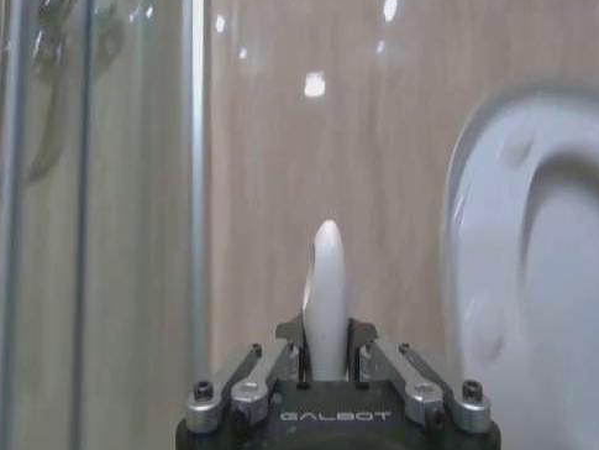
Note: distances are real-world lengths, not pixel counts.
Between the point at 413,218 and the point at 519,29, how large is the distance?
1.177 ft

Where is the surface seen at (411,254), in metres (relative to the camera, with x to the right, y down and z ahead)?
(0.211, 0.041, 0.739)

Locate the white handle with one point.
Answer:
(329,278)

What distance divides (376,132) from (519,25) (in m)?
0.331

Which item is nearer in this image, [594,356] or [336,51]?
[594,356]

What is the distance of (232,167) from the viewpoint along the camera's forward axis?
2.556 ft

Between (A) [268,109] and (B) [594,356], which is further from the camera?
(A) [268,109]

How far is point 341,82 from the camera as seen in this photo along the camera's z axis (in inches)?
30.77

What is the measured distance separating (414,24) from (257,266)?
475 mm

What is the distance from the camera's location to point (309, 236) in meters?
0.753

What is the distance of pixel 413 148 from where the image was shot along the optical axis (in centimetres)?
75.6

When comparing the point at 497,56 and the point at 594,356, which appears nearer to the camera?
the point at 594,356

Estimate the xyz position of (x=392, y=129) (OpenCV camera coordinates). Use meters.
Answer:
(0.181, -0.139, 0.764)

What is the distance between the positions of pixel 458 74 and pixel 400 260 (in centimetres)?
29.8

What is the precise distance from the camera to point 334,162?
76.7 cm

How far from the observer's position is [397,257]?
0.741m

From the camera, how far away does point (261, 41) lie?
31.51 inches

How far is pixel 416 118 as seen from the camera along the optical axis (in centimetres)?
76.2
